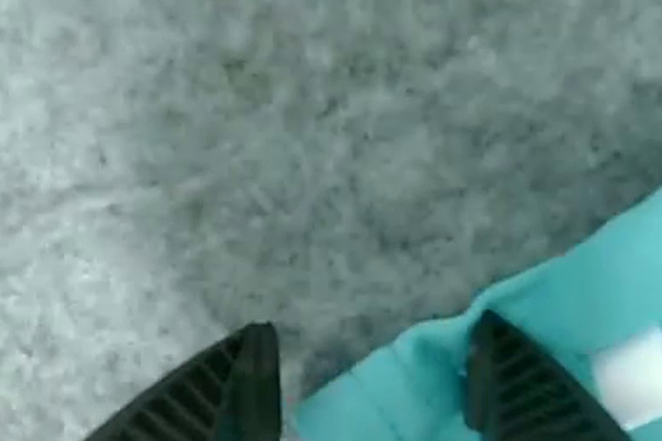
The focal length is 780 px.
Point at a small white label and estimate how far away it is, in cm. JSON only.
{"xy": [638, 372], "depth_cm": 11.6}
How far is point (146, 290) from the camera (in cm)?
11.9
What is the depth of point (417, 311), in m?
0.12
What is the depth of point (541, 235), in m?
0.12
